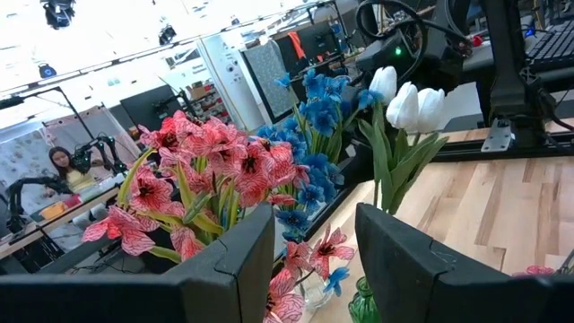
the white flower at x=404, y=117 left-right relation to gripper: Right.
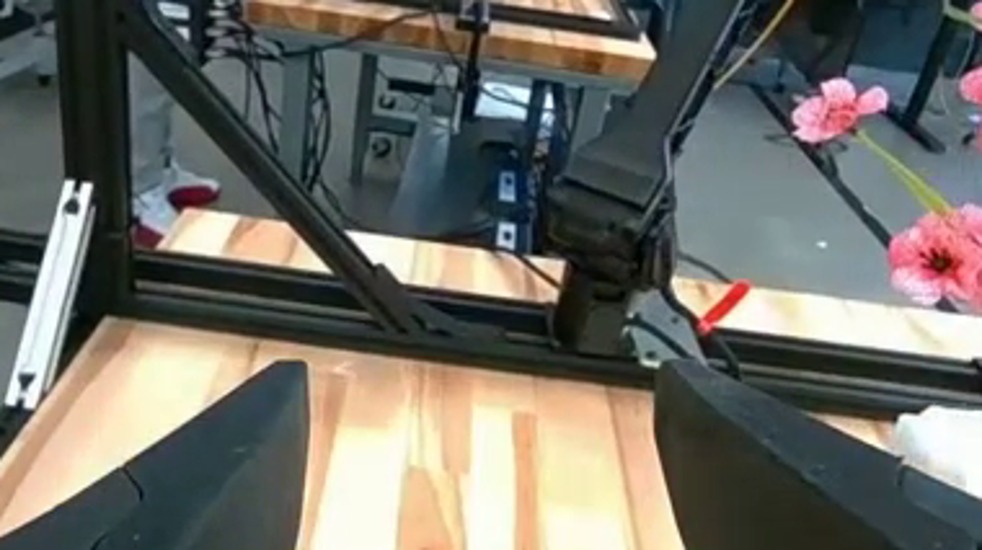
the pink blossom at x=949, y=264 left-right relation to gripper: Right.
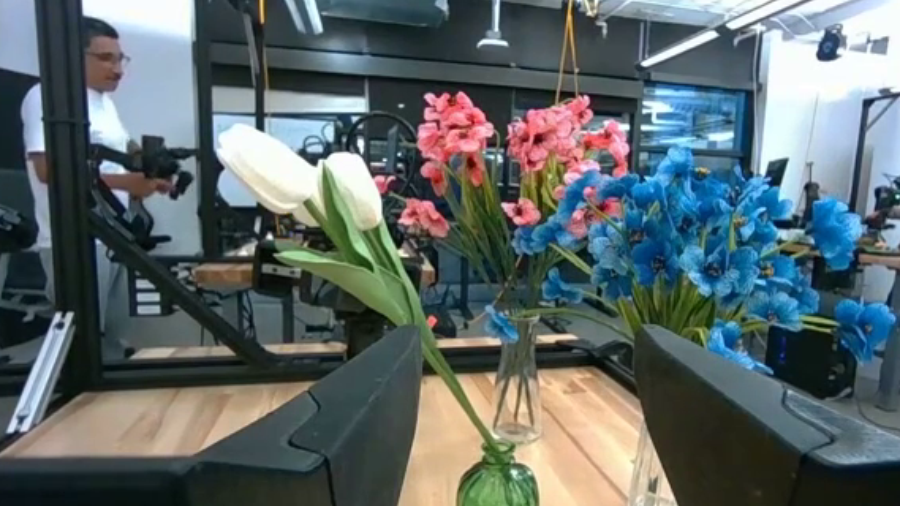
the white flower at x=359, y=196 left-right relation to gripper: Left.
